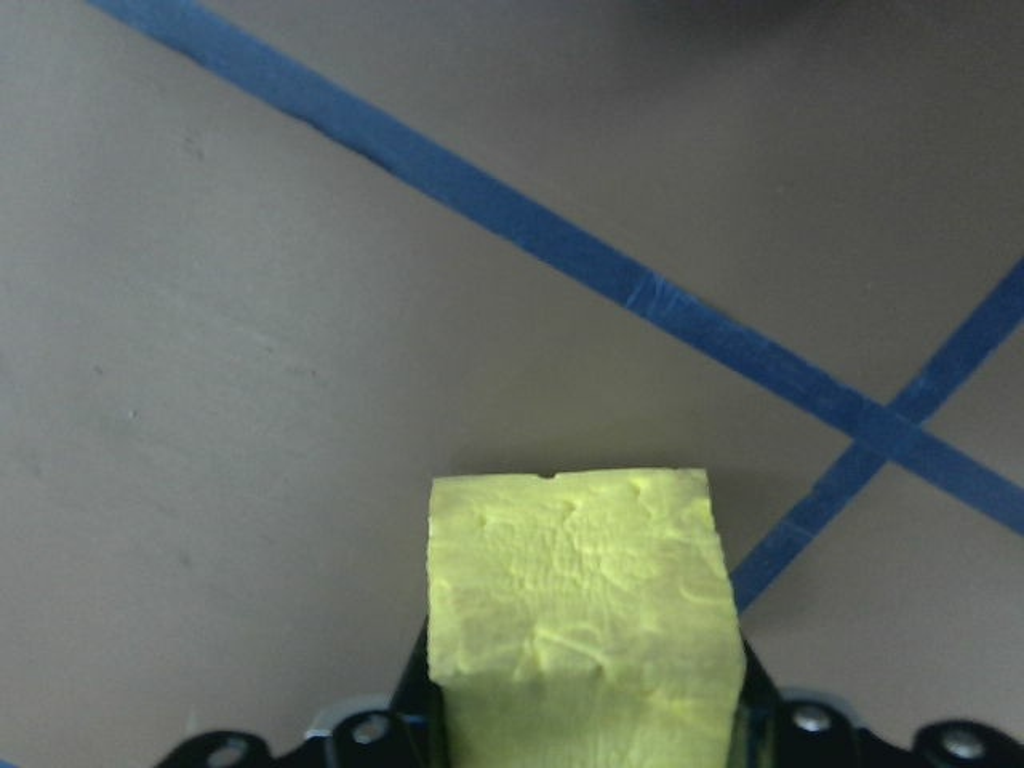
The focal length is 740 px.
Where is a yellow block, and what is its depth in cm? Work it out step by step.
Position in the image: (584, 648)
Opposite edges: (429, 618), (736, 618)
Apparent span = 736 − 429 = 307 px
Physical span ≈ 5.4 cm
Depth = focal length × physical span / apparent span = 740 × 5.4 / 307 = 13.0 cm
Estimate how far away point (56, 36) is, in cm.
14.0
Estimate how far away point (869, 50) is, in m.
0.131
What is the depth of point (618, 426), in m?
0.168
